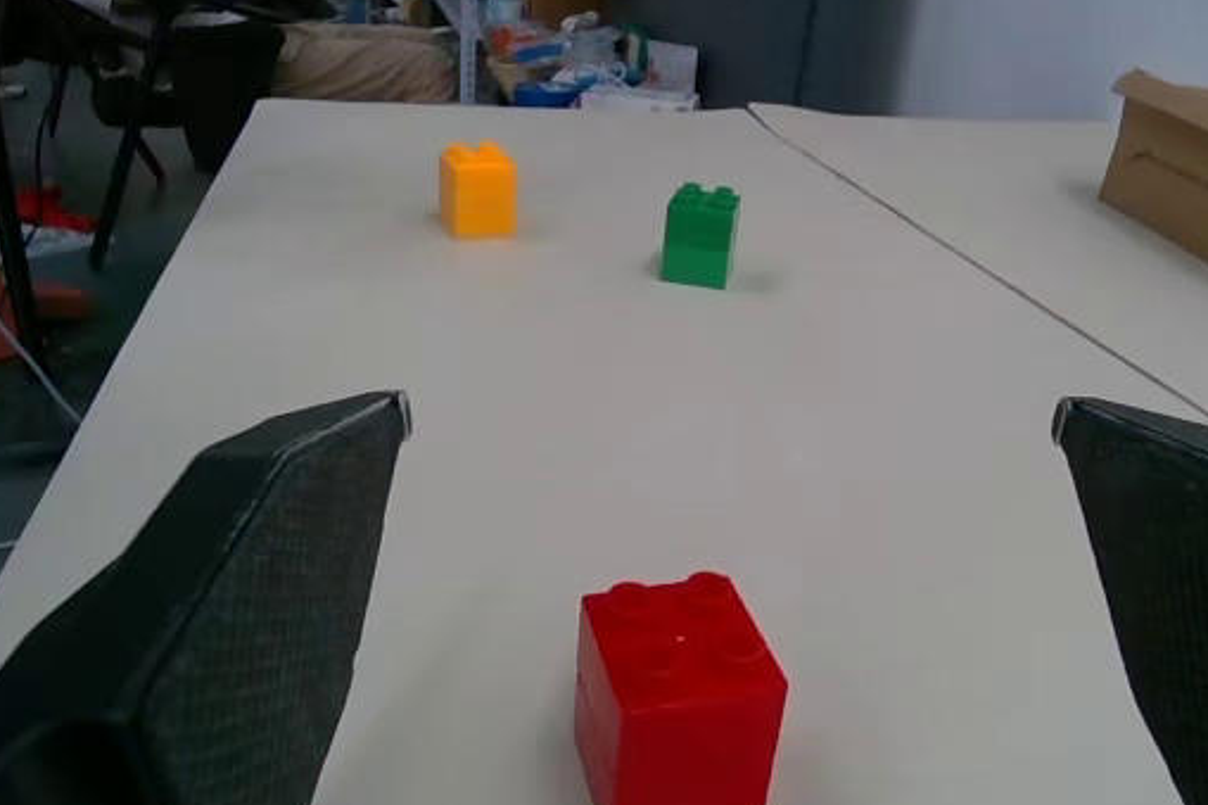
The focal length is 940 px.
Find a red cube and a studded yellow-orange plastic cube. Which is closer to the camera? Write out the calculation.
Red cube: pixel (679, 680), depth: about 16.4 cm
Studded yellow-orange plastic cube: pixel (480, 176), depth: about 44.8 cm
Compare the depths: 16.4 < 44.8
Closer: red cube
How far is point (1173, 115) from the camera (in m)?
0.580
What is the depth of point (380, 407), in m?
0.093
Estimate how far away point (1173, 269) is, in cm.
52.6
